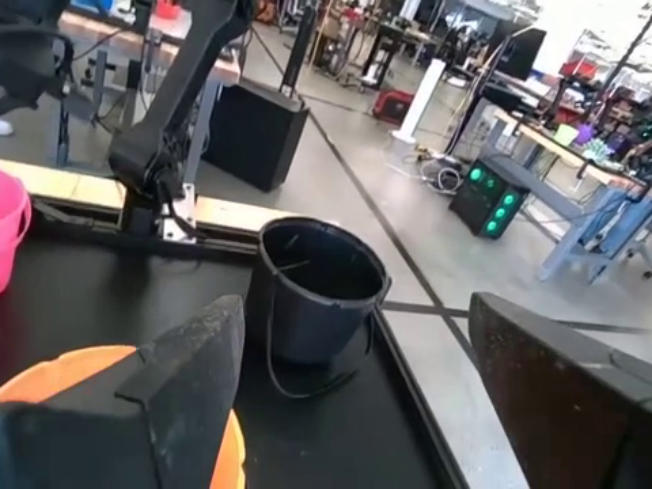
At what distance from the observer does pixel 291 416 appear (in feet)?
1.67

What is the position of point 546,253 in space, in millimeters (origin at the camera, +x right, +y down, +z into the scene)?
(1815, 71, 3694)

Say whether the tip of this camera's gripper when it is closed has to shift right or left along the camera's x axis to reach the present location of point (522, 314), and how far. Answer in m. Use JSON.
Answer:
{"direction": "right", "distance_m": 0.034}

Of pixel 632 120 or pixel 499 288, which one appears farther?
pixel 632 120

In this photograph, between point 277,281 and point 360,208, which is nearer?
point 277,281

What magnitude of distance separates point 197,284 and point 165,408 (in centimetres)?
59.0

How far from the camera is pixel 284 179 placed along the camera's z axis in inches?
117.36

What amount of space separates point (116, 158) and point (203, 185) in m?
2.08

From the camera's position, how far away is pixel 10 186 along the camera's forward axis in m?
0.49

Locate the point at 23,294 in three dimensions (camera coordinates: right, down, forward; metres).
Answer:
(-0.361, 0.059, 0.507)

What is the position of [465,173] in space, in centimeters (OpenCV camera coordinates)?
(126.7, -65.3, 406.9)

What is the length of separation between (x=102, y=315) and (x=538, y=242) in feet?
12.84

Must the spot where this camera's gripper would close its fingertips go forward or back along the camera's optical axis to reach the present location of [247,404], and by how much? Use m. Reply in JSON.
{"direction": "forward", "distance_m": 0.390}

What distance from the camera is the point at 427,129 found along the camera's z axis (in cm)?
528.9

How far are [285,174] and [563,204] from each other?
2.00 m

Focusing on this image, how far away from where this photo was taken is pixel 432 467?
519 millimetres

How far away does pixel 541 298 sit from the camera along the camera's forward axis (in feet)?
9.77

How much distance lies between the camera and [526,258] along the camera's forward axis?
3.48m

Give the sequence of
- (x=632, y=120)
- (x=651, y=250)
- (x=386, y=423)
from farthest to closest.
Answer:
1. (x=651, y=250)
2. (x=632, y=120)
3. (x=386, y=423)

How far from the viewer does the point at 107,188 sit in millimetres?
734

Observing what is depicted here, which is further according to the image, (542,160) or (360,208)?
(542,160)

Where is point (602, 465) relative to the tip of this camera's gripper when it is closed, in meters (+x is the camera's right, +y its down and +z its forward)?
(0.034, 0.015, -0.044)

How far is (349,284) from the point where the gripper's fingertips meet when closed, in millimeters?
525

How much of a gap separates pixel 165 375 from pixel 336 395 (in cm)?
52.3

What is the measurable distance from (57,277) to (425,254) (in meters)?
2.57

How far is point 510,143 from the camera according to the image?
375.8 cm

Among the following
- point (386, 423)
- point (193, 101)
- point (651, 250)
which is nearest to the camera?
point (386, 423)
